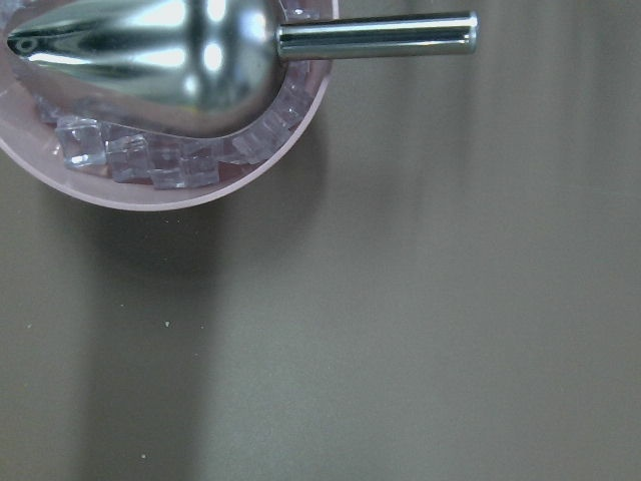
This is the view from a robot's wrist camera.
Checking: how far is point column 136, row 296 from my camera right now in inches?
13.3 inches
Which one is closer up, point column 98, row 186 or point column 7, row 216?
point column 98, row 186
Work out how far point column 510, row 343 is from the camera's viewpoint. (Unit: inches)
13.8 inches
Estimate the distance between the camera and point column 140, row 327. (Unit: inches)
13.3 inches
